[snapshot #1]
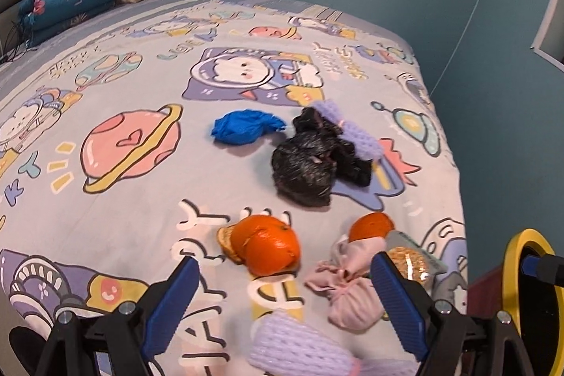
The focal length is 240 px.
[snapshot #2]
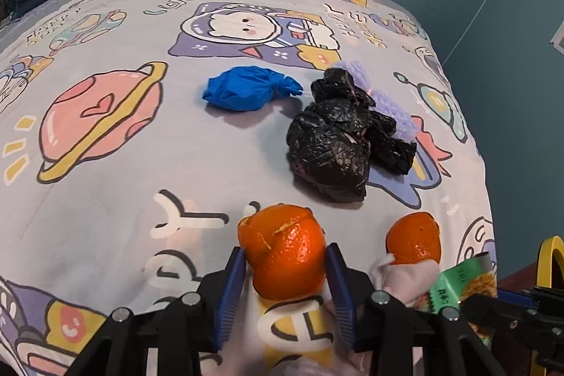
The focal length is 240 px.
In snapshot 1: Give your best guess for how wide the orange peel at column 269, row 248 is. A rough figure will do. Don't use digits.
six centimetres
